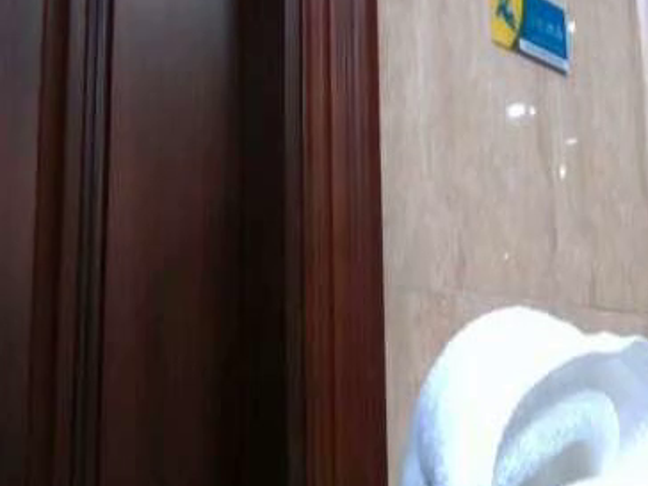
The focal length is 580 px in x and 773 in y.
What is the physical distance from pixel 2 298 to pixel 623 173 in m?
0.651

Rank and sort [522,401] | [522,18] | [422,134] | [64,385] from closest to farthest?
[522,401] < [64,385] < [422,134] < [522,18]

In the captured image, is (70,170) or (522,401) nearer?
(522,401)

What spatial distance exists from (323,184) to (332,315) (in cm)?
8.1

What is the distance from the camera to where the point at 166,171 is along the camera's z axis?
0.539 m

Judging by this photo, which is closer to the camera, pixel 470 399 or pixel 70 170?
pixel 470 399

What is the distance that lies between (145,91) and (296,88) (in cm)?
13.3

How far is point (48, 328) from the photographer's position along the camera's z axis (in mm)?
487

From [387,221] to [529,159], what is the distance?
0.643 feet

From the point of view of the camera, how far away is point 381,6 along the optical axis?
55.6cm

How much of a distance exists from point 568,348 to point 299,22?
0.370 meters

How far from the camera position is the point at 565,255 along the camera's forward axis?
2.019 feet

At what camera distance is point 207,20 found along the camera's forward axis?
57.3 centimetres

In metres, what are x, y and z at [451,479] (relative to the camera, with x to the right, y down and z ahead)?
(0.042, 0.058, 0.183)

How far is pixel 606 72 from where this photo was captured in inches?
27.44

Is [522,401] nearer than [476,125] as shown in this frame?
Yes

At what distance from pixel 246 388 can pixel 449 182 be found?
0.238 meters

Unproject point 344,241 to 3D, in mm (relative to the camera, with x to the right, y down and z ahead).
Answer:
(18, -1, 482)

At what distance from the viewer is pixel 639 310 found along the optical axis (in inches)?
26.08

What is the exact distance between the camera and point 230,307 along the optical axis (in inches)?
21.36

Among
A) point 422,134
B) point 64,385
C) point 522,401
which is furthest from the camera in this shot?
point 422,134

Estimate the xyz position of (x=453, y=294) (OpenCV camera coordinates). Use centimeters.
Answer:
(12.2, 3.6, 53.9)

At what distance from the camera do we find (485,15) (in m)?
0.613
